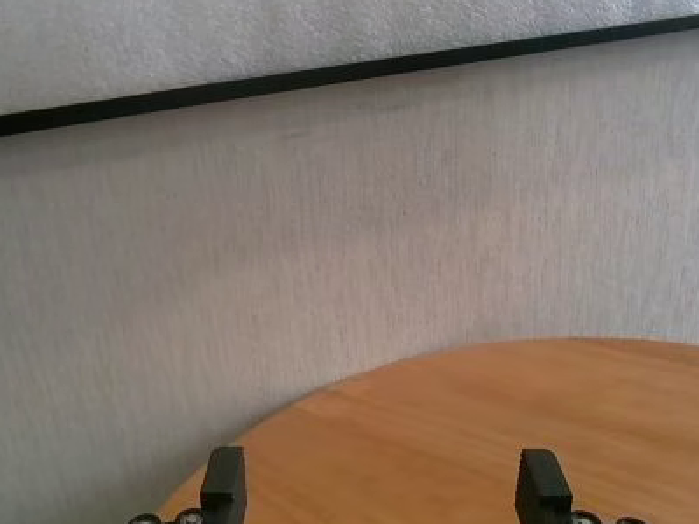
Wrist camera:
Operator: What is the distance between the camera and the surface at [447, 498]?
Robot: The distance from the camera to the surface at [447, 498] comes out to 16.7 in.
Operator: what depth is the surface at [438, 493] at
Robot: In camera coordinates, the surface at [438, 493] has a depth of 16.8 in.
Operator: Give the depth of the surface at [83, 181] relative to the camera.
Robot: The distance from the camera to the surface at [83, 181] is 16.8 in.
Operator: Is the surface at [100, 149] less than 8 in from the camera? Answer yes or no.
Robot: No.
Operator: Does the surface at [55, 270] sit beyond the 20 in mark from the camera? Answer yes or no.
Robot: No.
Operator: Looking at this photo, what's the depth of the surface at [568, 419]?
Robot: The photo places the surface at [568, 419] at a depth of 19.2 in.
